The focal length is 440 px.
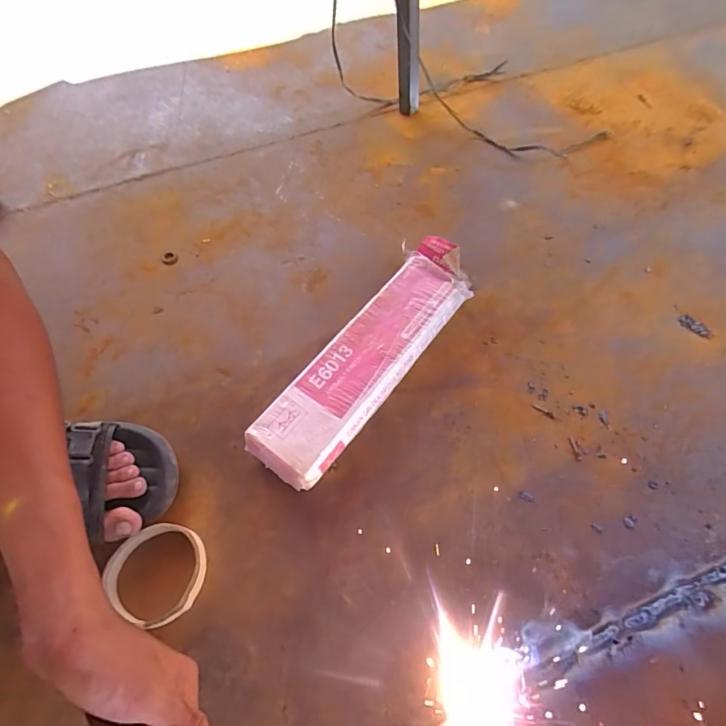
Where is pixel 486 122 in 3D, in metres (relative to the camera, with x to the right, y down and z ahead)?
(0.216, -0.420, 0.768)

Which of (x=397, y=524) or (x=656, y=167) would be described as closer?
(x=397, y=524)

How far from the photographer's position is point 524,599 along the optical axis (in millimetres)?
398

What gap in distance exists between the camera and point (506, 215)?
0.645m

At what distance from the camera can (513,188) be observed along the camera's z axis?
0.664 metres

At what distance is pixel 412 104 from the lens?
0.741 m

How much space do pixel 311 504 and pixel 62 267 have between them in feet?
1.598

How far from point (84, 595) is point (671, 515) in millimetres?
504

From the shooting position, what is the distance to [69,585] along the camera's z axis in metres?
0.261

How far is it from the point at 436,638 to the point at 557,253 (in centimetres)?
49.7

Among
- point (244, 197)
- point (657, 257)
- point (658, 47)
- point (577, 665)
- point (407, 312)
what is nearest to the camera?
point (577, 665)

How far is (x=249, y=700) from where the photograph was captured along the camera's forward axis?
37.0 centimetres

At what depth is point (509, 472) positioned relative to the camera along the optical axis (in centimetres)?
46.0

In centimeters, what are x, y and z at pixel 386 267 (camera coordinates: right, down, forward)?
(3.1, -12.5, 57.7)

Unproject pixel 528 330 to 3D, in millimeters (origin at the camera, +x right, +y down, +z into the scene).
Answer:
(206, -40, 548)

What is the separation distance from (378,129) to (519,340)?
447 millimetres

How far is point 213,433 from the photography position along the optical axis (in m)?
0.489

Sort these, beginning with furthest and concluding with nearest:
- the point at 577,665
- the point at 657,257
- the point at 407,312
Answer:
the point at 657,257
the point at 407,312
the point at 577,665

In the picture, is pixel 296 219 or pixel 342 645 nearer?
pixel 342 645

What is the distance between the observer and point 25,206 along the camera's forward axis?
66.4 cm

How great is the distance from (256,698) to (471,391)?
0.361 metres

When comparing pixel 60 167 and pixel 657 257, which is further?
pixel 60 167

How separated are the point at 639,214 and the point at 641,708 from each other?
599 millimetres
